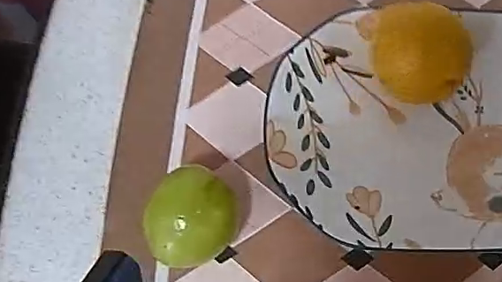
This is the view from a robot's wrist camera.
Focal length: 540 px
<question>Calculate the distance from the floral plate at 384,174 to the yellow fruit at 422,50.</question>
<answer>about 3 inches</answer>
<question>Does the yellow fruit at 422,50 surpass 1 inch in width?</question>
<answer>yes</answer>
